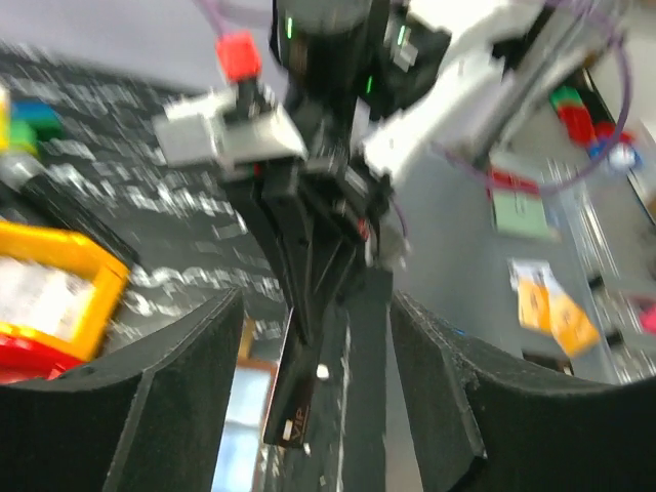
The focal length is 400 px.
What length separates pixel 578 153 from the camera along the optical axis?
8.082ft

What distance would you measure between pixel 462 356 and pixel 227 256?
0.509 metres

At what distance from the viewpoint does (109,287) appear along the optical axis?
1.510ft

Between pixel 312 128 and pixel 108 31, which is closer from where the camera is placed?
pixel 312 128

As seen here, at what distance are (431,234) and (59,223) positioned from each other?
55.2 centimetres

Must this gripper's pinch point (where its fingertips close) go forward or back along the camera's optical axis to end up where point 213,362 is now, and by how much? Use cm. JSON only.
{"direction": "back", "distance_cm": 4.3}

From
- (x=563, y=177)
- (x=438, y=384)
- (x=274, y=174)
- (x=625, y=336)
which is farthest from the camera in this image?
(x=563, y=177)

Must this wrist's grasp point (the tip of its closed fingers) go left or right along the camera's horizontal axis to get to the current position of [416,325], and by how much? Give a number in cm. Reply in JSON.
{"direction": "right", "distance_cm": 2.7}

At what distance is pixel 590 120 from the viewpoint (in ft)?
8.544

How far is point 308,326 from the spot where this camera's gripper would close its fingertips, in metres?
0.133

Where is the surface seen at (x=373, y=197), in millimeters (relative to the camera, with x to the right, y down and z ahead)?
(66, -64, 497)

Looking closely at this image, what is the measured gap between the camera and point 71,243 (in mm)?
437

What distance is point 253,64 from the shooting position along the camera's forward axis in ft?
0.631

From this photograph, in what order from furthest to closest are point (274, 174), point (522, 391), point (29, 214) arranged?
point (29, 214) > point (274, 174) > point (522, 391)

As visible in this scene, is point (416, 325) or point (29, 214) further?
point (29, 214)

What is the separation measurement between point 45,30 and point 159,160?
34.5 centimetres

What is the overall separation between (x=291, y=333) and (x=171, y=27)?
62.6cm

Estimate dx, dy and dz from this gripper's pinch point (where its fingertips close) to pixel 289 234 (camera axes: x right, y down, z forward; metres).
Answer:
(-0.018, -0.028, 0.106)

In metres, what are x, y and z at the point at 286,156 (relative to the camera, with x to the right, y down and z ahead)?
(-0.020, -0.054, 0.234)

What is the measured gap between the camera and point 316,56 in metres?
0.240

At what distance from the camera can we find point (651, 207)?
2.210 metres

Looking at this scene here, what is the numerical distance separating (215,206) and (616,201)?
2.338 m

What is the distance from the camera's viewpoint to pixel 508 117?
73.4cm

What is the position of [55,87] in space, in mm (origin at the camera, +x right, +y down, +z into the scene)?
(-444, -271, 665)

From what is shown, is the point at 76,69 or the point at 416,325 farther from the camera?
the point at 76,69

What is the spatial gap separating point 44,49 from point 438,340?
888mm

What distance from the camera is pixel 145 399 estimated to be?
2.57 inches
